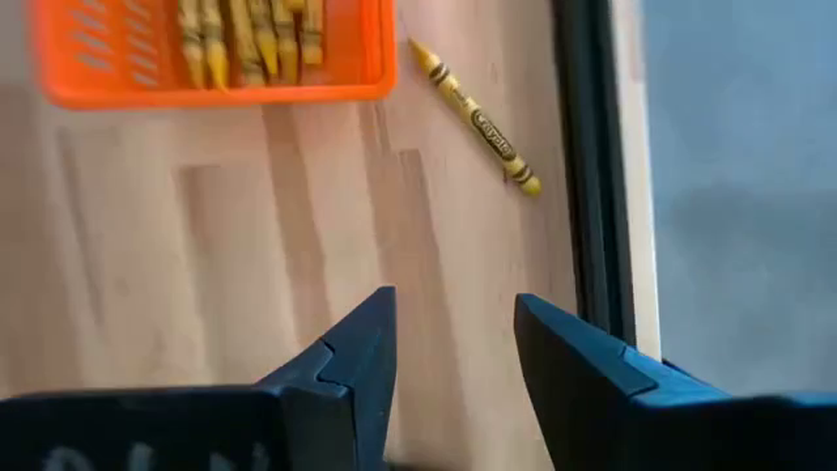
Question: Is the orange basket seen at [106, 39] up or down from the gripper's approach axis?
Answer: Up

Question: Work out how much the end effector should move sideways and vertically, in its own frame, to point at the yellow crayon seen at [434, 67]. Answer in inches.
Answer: Left 0.3 inches and up 2.4 inches

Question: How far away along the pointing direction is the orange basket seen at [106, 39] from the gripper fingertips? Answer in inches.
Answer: 3.0 inches

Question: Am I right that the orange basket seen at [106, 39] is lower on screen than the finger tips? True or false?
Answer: False

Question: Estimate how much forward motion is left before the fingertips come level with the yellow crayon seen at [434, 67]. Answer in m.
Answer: 0.118 meters

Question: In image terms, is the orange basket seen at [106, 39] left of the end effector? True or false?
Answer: True

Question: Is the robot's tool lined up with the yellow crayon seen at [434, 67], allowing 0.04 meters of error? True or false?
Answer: False

